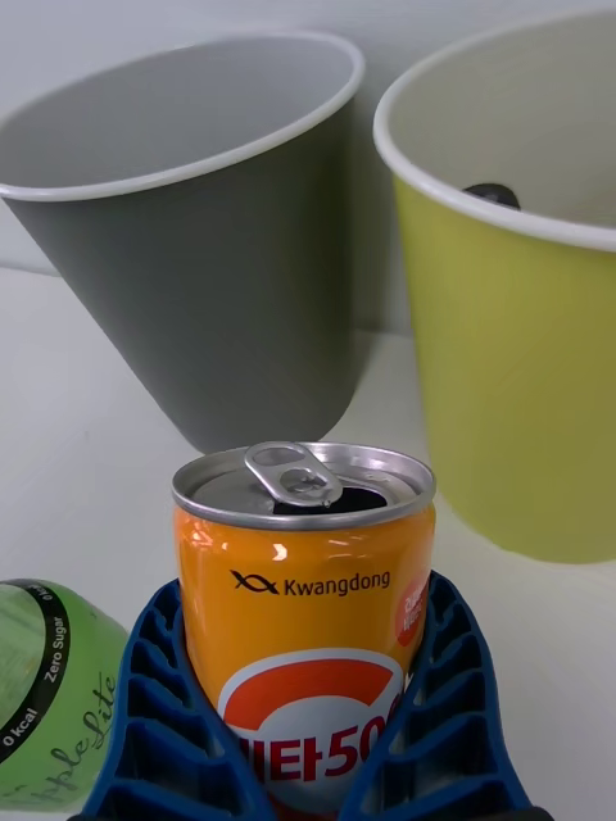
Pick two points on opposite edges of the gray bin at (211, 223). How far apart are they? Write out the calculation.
Real size ≈ 26.0 cm
Opposite edges: (181, 49), (181, 430)
Apparent size = 430 - 49 = 381 px
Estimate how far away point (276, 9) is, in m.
0.302
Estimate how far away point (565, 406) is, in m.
0.191
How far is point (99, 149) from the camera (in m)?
0.341
